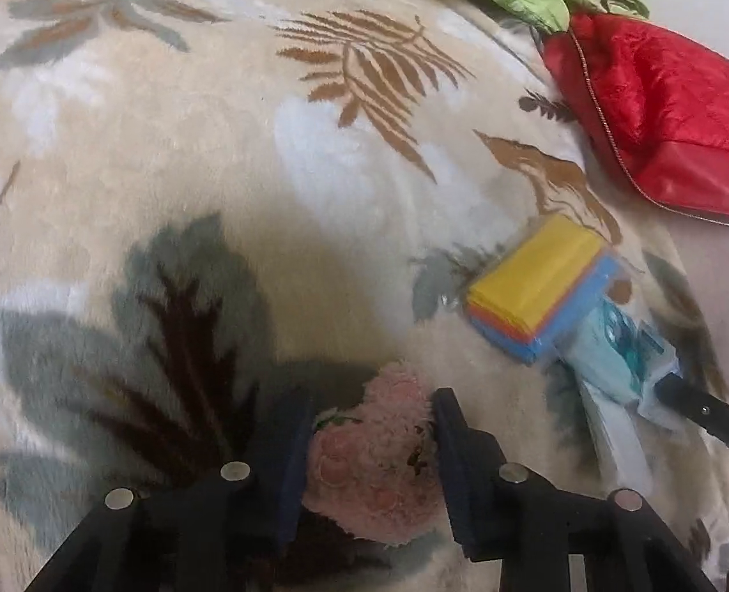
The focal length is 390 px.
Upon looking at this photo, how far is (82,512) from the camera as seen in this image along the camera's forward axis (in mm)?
77

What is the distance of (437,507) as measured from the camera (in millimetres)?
99

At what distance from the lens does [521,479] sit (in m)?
0.07

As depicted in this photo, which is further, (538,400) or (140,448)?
(538,400)

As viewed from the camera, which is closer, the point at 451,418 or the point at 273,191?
the point at 451,418

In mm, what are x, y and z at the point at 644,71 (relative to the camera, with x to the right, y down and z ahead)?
(229, -187, 222)

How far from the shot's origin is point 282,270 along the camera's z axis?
136 mm

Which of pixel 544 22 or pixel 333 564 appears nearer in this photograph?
pixel 333 564

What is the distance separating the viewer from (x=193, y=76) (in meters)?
0.15

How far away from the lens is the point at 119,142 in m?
0.12

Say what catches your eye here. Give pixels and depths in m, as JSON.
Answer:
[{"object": "red cushion", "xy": [677, 124], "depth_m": 0.210}, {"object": "leaf-patterned blanket", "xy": [184, 143], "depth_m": 0.137}]

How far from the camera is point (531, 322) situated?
145 mm

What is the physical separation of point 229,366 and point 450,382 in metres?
0.08

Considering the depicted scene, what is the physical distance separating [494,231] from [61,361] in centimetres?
19.7

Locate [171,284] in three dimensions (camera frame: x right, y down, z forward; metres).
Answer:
(-0.063, -0.004, 0.117)

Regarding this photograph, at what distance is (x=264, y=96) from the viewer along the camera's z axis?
16.4 centimetres

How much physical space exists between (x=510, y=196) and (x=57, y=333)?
0.23m

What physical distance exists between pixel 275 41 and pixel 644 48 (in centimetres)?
30.3
